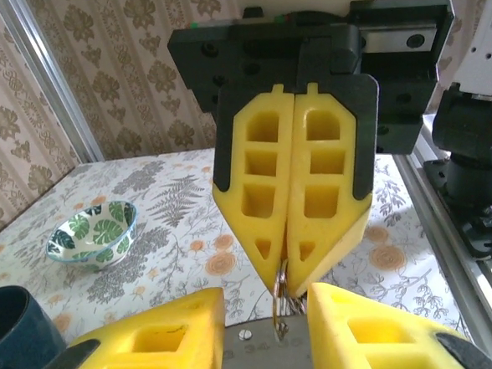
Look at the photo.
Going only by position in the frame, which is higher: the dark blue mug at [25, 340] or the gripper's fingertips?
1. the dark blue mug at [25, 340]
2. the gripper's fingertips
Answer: 2. the gripper's fingertips
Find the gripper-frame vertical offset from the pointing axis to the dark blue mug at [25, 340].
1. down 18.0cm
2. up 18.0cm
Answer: 1. down 18.0cm
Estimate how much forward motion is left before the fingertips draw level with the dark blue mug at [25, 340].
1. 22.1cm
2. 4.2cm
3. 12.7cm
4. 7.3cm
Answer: 3. 12.7cm
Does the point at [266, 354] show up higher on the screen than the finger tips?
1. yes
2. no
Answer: 2. no
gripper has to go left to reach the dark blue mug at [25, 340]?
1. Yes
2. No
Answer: 1. Yes
